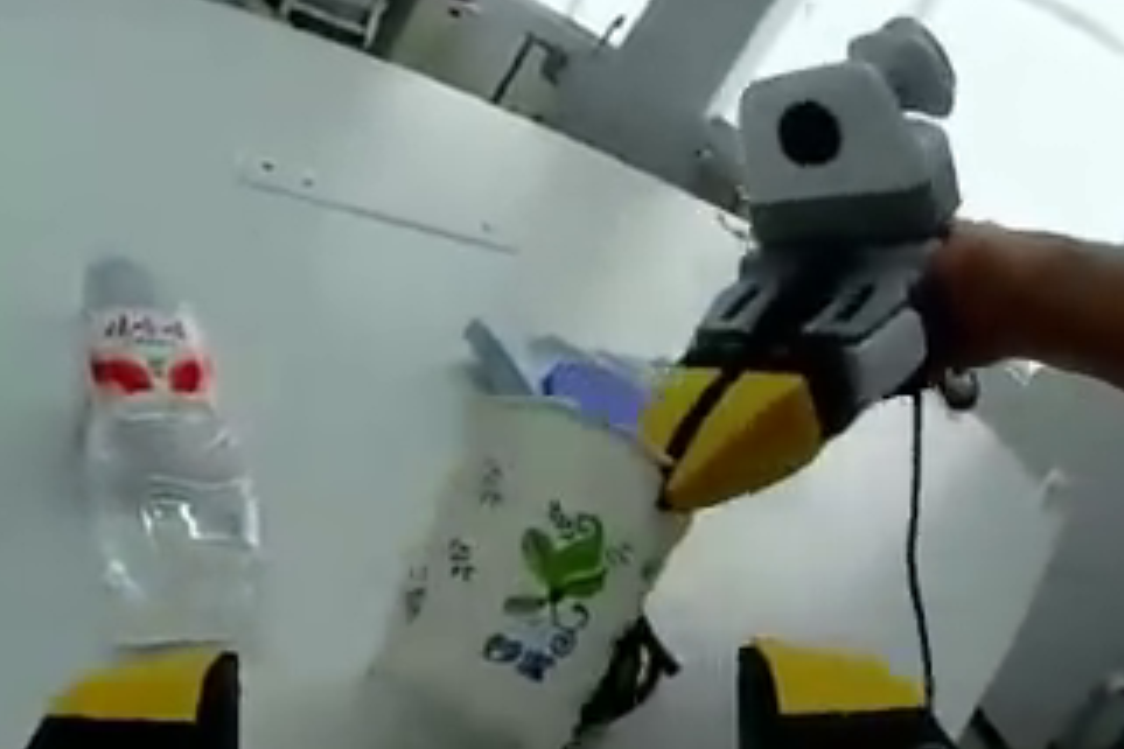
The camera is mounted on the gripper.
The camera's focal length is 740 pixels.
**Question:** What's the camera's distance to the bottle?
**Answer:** I'd say 21.8cm.

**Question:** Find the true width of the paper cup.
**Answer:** The paper cup: about 5.6cm.

